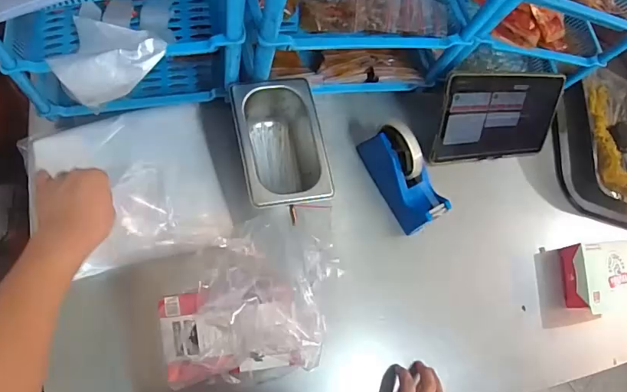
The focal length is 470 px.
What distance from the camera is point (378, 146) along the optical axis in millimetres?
710

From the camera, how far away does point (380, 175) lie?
0.727 meters

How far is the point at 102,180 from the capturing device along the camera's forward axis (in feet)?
1.718

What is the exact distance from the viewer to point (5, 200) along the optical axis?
1.154 m

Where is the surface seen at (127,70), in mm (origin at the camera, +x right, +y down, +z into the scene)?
(-215, -160, 528)

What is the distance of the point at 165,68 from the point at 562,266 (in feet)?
2.531

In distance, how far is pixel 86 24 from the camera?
534 mm

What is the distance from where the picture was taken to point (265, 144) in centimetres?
71.9

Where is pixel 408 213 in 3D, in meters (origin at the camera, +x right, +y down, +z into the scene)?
(0.144, 0.023, 0.702)

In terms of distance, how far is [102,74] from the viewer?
521 mm

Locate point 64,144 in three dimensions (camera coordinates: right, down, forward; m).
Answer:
(-0.362, -0.089, 0.630)

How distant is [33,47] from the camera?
52.4cm

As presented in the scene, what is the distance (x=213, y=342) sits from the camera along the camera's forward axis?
55.0 centimetres
